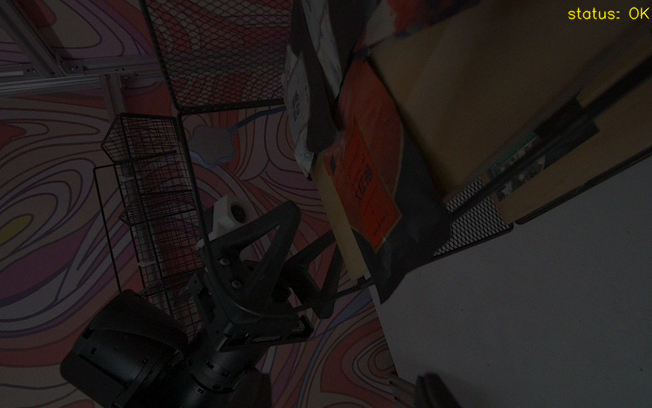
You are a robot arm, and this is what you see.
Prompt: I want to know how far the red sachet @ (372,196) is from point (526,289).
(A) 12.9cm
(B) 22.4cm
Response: (B)

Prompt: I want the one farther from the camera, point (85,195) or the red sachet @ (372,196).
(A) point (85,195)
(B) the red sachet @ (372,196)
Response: (A)

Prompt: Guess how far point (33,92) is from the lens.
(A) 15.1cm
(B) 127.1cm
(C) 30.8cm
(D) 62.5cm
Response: (D)

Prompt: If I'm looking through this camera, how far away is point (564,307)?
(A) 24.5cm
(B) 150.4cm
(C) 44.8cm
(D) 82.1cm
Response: (A)

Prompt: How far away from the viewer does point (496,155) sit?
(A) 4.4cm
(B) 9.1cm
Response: (B)

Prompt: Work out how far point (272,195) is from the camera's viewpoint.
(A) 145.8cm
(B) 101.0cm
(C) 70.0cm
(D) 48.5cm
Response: (C)

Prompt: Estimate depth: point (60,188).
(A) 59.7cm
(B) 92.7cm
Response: (A)

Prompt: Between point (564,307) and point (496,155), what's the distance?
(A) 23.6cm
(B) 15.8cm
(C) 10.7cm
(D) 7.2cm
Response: (A)

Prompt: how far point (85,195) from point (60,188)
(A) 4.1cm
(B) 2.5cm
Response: (A)

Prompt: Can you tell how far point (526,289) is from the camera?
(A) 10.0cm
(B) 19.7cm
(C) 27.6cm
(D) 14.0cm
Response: (C)

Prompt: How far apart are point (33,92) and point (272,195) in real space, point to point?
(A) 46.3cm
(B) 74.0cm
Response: (A)

